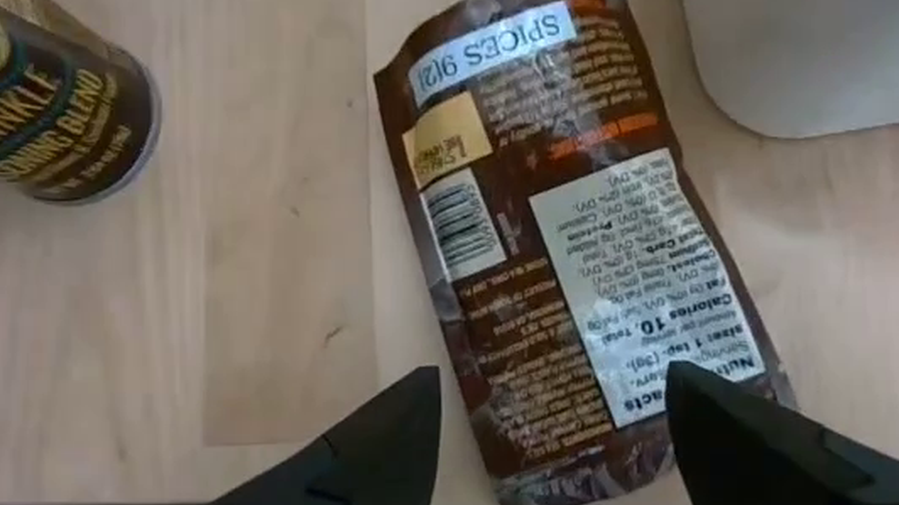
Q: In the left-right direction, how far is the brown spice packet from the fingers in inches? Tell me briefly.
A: Estimate: 0.4 inches to the right.
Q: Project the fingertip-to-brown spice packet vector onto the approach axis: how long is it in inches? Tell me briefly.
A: Approximately 1.2 inches.
